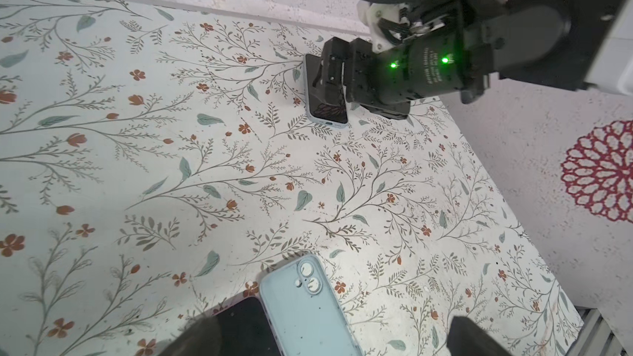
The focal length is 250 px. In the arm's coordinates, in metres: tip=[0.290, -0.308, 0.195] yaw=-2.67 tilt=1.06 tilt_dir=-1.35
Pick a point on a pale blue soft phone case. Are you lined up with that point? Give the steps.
Pale blue soft phone case: at (322, 353)
Going straight down, the gripper lands at: (255, 343)
Error right in the image ≈ 0.072 m
Error up in the image ≈ -0.009 m
Image right, in the arm's axes = (cos(yaw), sin(yaw)) = (cos(-2.67), sin(-2.67)) = (-0.891, -0.454)
Image up, in the arm's axes = (-sin(yaw), cos(yaw)) = (0.454, -0.891)
Move = error right * image right + error up * image up = 0.072 * (-0.891, -0.454) + (-0.009) * (0.454, -0.891) = (-0.068, -0.025) m
Goal = tip + move = (0.290, -0.308) + (-0.068, -0.025) = (0.222, -0.333) m
Length of the move = sqrt((-0.068)^2 + (-0.025)^2) = 0.072 m
Lined up (within 0.02 m)? 0.072 >= 0.02, so no
